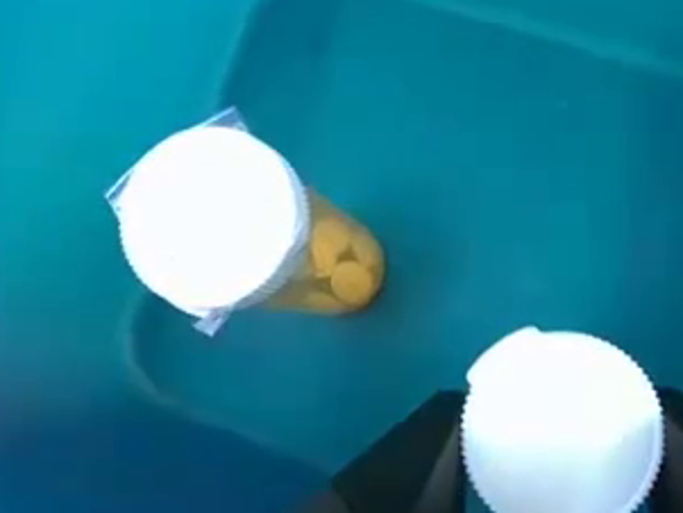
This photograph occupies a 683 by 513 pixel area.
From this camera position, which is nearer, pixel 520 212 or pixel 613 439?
pixel 613 439

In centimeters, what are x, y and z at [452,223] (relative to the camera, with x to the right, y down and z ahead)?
(2.5, -0.7, 16.5)

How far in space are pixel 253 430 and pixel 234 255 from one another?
0.249 ft

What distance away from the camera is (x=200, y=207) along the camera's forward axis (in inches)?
4.31

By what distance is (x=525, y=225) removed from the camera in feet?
0.53

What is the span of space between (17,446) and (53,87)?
0.213 ft

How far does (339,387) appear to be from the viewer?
0.549ft

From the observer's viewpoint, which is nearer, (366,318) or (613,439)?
(613,439)

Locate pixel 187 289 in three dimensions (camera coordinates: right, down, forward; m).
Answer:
(-0.021, 0.005, 0.108)

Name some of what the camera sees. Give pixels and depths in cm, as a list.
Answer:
- white cap [561, 430]: 9.4 cm

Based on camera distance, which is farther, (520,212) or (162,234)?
(520,212)

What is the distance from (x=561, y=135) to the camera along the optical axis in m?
0.16

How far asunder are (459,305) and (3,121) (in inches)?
3.65

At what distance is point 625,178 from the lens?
155 millimetres

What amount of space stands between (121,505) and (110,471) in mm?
13

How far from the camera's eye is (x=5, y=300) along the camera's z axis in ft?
0.50

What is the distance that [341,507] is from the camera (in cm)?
6.9

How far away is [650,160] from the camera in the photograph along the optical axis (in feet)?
0.51
